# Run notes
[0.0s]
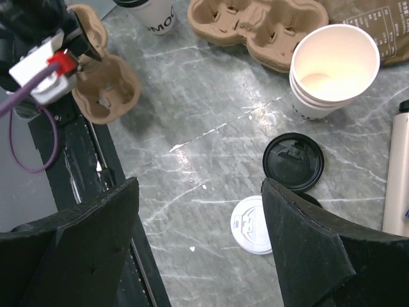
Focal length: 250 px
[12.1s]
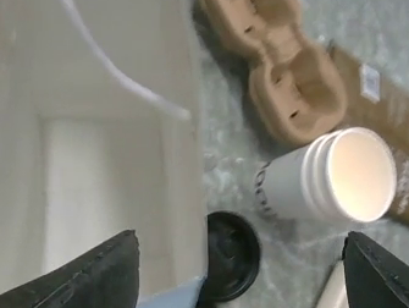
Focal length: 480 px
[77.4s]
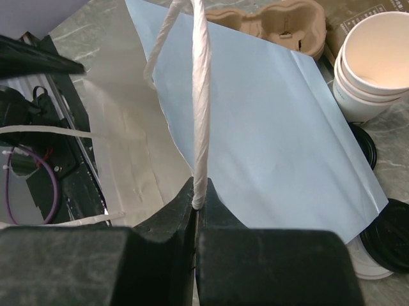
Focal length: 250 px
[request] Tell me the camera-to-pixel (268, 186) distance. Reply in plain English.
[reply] Around 189 millimeters.
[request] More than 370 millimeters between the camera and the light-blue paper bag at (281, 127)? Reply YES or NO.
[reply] NO.
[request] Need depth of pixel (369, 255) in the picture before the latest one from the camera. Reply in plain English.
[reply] 116 millimeters or so.
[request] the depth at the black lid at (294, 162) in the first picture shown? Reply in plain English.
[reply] 399 millimeters from the camera.
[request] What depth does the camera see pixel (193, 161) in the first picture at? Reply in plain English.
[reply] Somewhere near 445 millimeters.
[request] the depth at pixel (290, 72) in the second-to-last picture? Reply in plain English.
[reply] Looks like 563 millimeters.
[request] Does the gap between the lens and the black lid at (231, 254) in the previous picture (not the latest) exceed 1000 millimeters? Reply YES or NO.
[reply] NO.
